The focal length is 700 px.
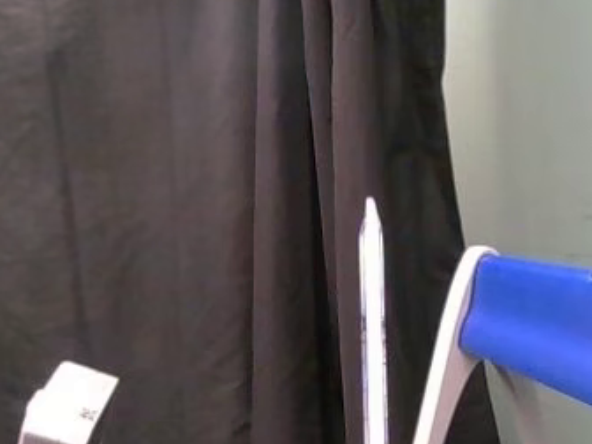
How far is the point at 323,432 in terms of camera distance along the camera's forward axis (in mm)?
1031

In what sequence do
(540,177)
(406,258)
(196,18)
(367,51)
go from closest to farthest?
(367,51), (406,258), (540,177), (196,18)

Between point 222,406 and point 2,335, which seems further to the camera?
point 2,335

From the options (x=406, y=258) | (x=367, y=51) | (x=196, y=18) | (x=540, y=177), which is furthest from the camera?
(x=196, y=18)

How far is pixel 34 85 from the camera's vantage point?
122.1cm

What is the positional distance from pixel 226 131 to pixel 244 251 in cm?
19.6

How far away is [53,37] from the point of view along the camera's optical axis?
1214 mm

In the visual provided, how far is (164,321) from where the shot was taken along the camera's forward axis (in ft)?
3.876

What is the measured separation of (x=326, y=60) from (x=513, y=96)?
0.362 m

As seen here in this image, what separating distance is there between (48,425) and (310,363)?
31.40 inches

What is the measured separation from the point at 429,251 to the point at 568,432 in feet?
1.192

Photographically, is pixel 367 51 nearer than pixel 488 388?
Yes

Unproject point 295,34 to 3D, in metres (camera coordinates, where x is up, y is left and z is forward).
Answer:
(0.274, 0.000, 1.036)

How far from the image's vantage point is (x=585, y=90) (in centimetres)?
95.2

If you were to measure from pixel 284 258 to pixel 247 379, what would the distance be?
0.745 ft

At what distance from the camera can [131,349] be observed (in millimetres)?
1195

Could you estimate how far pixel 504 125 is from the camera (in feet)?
3.830

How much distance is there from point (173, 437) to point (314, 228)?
45.6 centimetres

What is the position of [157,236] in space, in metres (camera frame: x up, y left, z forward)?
(-0.026, 0.231, 1.185)

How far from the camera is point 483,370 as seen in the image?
111.1 cm

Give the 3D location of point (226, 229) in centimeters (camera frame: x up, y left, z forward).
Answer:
(-1.4, 11.1, 112.7)

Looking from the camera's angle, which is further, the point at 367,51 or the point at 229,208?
the point at 229,208

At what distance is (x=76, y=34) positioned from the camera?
3.962 ft
